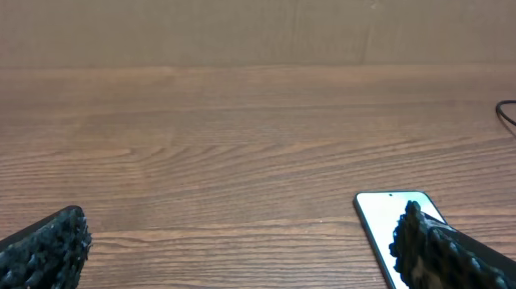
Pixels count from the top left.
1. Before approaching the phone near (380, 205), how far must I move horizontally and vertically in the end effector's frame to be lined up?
12.9 centimeters right, 15.0 centimeters down
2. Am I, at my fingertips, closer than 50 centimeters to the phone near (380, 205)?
Yes
